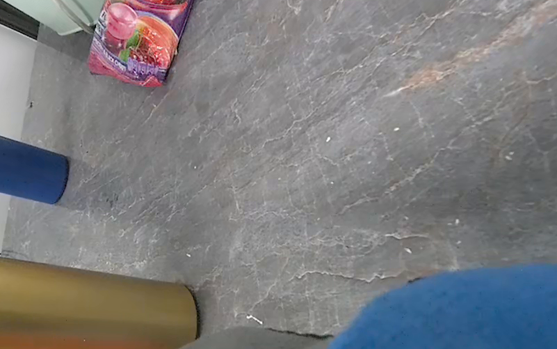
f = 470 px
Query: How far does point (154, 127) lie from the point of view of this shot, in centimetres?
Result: Estimated at 46cm.
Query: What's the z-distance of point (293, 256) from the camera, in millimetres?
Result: The depth is 307mm.
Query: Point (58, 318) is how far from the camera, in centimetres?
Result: Maybe 27cm.
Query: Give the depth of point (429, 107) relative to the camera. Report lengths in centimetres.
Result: Roughly 27cm.
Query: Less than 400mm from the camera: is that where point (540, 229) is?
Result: Yes
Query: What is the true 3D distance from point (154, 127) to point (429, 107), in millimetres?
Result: Close to 283mm.
